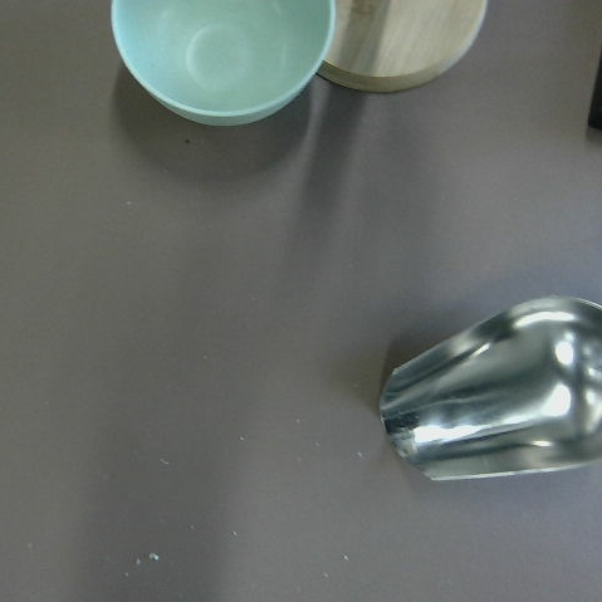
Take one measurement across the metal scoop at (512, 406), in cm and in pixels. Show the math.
True size ≈ 9.7 cm
Edges: (503, 311), (520, 473)
Size in the image = sqrt((520 - 503)^2 + (473 - 311)^2) = 163 px
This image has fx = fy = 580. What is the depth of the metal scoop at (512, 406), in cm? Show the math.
Depth = focal length * true size / size in the image = 580 * 9.7 / 163 = 34.5 cm
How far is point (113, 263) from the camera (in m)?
0.39
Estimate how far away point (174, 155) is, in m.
0.40
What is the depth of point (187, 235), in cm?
38.8
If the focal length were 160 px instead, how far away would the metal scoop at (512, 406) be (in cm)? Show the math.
Depth = focal length * true size / size in the image = 160 * 9.7 / 163 = 9.5 cm
